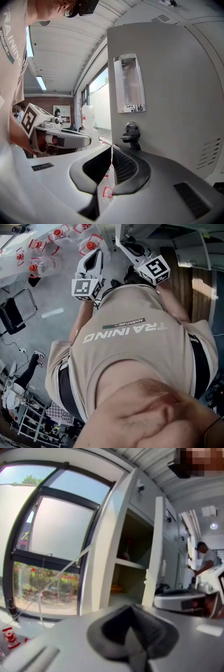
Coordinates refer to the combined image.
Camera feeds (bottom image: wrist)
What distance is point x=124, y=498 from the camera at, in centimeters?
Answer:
Around 27.2 cm.
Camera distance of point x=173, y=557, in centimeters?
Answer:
Looks like 44.3 cm.
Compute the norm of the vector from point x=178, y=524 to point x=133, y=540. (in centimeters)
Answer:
roughly 51.9 cm
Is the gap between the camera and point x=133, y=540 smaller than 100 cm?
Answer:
Yes.
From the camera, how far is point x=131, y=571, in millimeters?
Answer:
Estimated at 559 mm.
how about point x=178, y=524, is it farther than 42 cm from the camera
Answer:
Yes.
